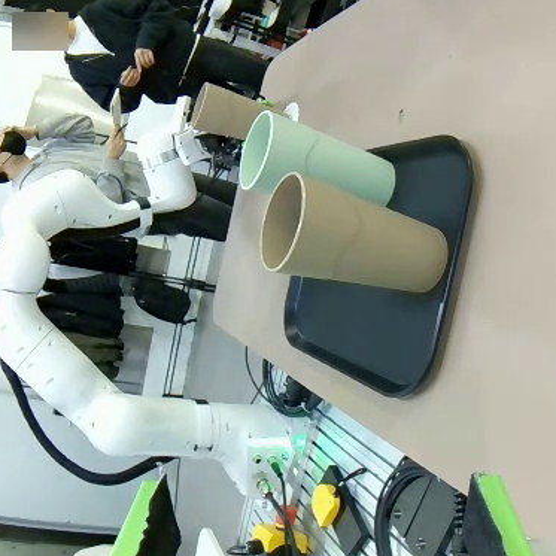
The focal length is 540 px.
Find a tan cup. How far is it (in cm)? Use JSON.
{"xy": [325, 233], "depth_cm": 42.3}
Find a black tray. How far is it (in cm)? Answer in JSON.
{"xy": [374, 333], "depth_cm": 58.6}
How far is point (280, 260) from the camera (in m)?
0.475
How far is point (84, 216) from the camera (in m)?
1.040
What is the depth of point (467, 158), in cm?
46.7
